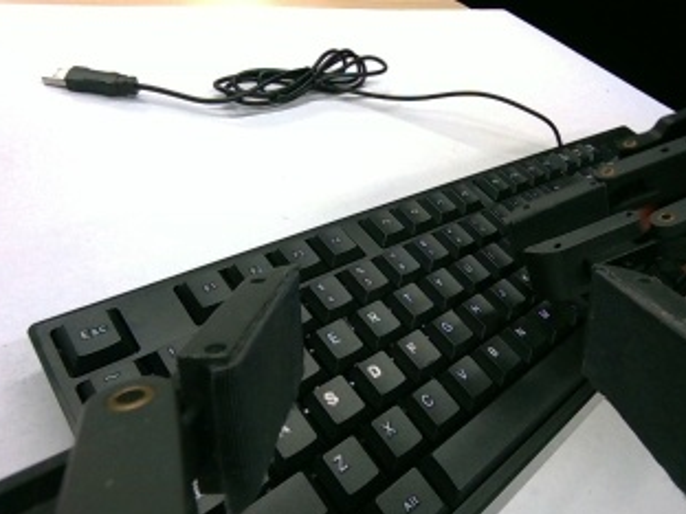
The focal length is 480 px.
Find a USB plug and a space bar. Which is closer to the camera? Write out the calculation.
USB plug: pixel (78, 80), depth ≈ 26.0 cm
Space bar: pixel (467, 457), depth ≈ 15.6 cm
Comparison: 15.6 < 26.0
Answer: space bar
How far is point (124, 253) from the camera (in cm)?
19.7
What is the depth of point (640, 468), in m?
0.194
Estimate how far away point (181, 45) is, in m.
0.333
